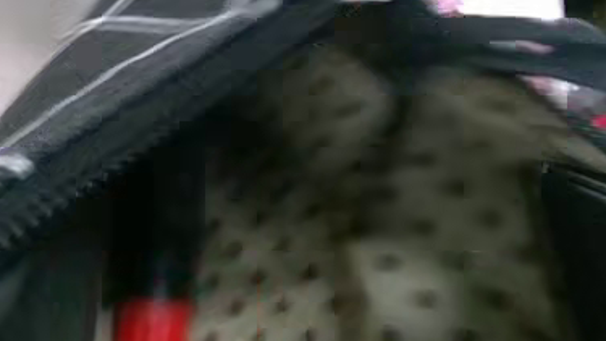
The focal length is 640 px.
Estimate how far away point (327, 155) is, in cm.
10.4
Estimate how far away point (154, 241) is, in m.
0.102
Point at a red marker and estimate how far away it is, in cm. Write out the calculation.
Location: (157, 217)
Edges: (114, 292), (191, 300)
Apparent size = sqrt((191 - 114)^2 + (300 - 292)^2) = 77 px
Actual size: about 1.2 cm
Depth = focal length * actual size / apparent size = 640 * 1.2 / 77 = 10.0 cm
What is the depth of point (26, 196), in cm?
5.8
